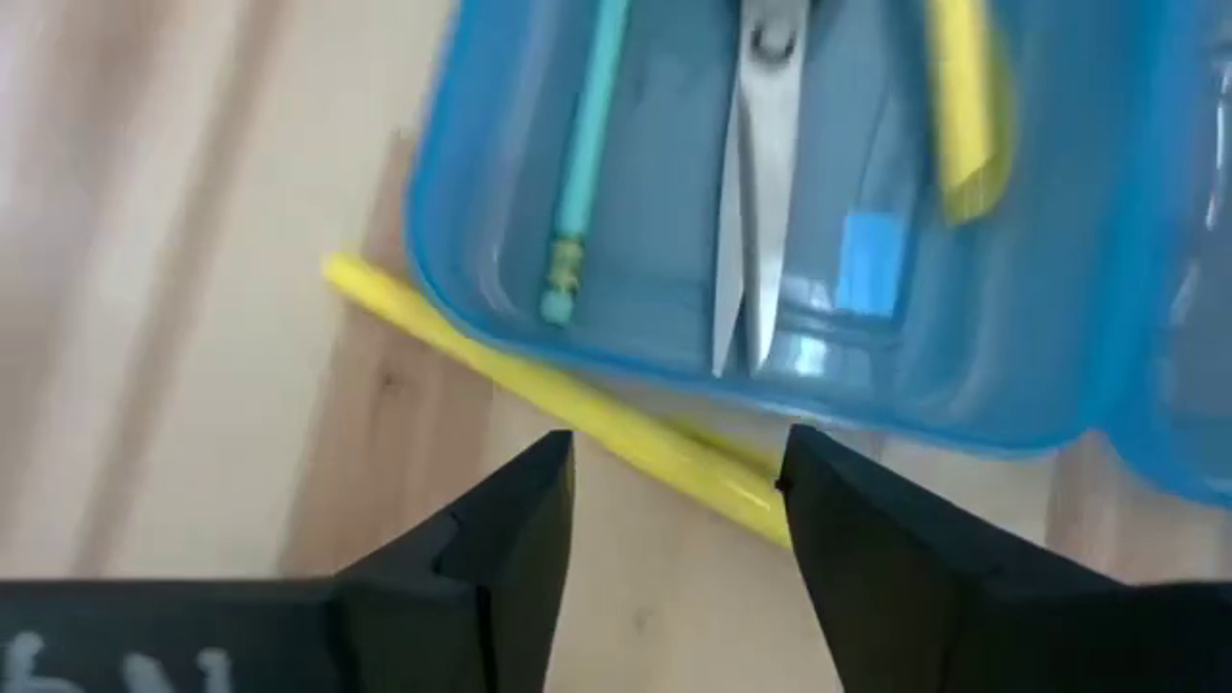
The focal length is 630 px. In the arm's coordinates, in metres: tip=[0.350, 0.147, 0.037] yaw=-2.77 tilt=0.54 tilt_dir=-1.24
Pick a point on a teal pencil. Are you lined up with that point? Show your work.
Teal pencil: at (584, 162)
Going straight down, the gripper lands at: (666, 457)
Gap right in the picture ≈ -0.020 m
Gap up in the picture ≈ 0.071 m
Picture right, in the arm's axes = (cos(yaw), sin(yaw)) = (cos(-2.77), sin(-2.77)) = (-0.932, -0.363)
Picture up, in the arm's axes = (-sin(yaw), cos(yaw)) = (0.363, -0.932)
Move = gap right · picture right + gap up · picture up = -0.020 · (-0.932, -0.363) + 0.071 · (0.363, -0.932) = (0.044, -0.059) m
Target = tip + move = (0.350, 0.147) + (0.044, -0.059) = (0.394, 0.088) m
Length of the move = √(0.044² + (-0.059)²) = 0.074 m
Lined up (within 0.02 m)? 0.074 ≥ 0.02, so no
